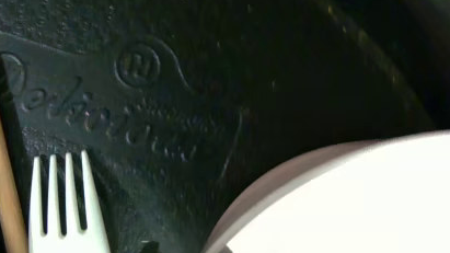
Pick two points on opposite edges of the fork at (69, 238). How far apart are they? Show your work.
Actual size ≈ 2.5 cm
Edge pixels: (30, 247), (104, 231)
Size in the image = √((104 − 30)² + (247 − 231)²) = 76 px
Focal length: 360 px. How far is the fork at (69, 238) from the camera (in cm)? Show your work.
Distance = focal length × actual size / size in the image = 360 × 2.5 / 76 = 11.8 cm
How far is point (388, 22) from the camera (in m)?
0.102
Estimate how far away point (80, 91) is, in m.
0.111
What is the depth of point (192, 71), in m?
0.109
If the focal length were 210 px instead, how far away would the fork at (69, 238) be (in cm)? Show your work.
Distance = focal length × actual size / size in the image = 210 × 2.5 / 76 = 6.9 cm
